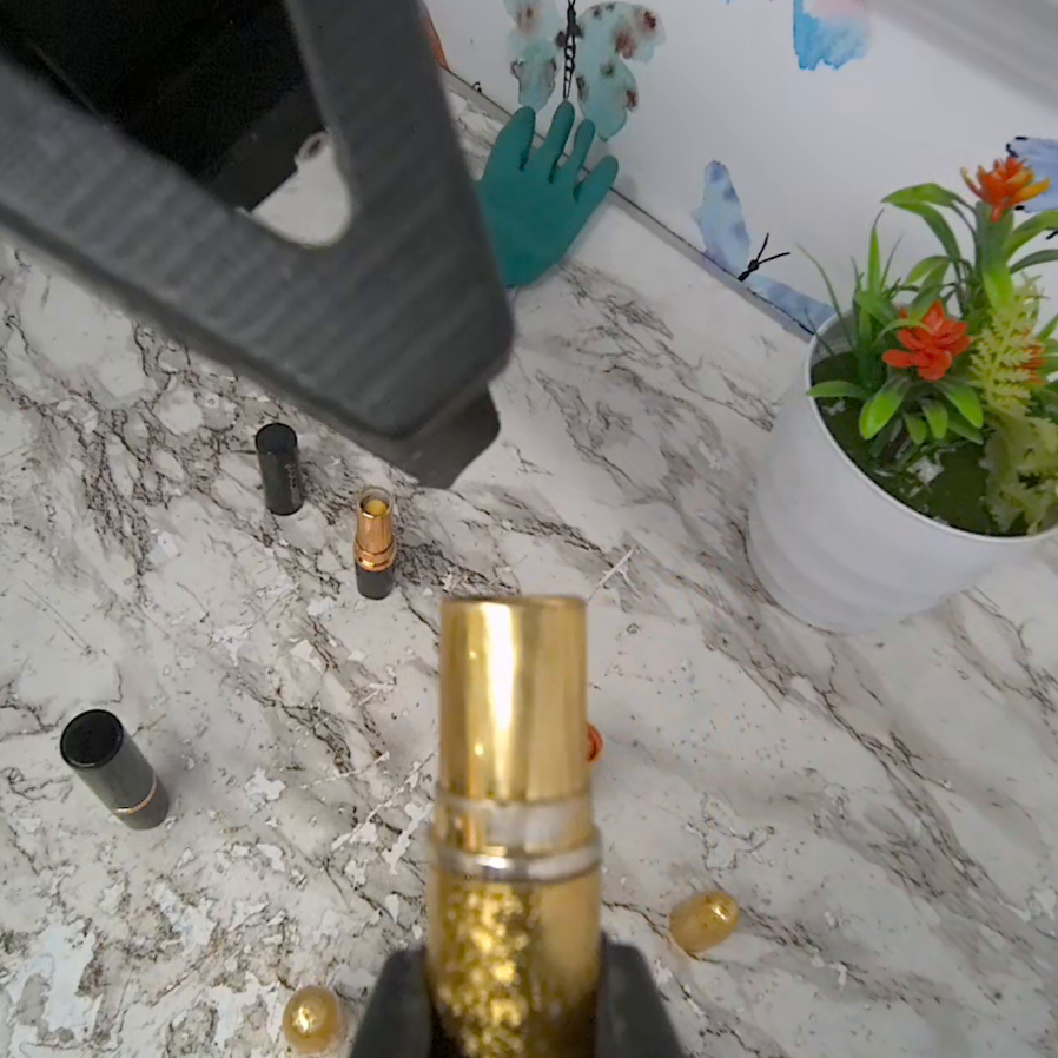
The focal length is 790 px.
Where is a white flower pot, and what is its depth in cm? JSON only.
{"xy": [859, 562], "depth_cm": 34.7}
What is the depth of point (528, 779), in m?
0.080
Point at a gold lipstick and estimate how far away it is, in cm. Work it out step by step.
Position in the image: (514, 822)
Endpoints: (427, 910), (598, 913)
Size in the image = √((598 - 427)² + (913 - 910)²) = 171 px
Real size ≈ 1.8 cm
Distance = focal length × real size / size in the image = 790 × 1.8 / 171 = 8.3 cm
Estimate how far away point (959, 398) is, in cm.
29.2
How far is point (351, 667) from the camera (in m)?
0.370
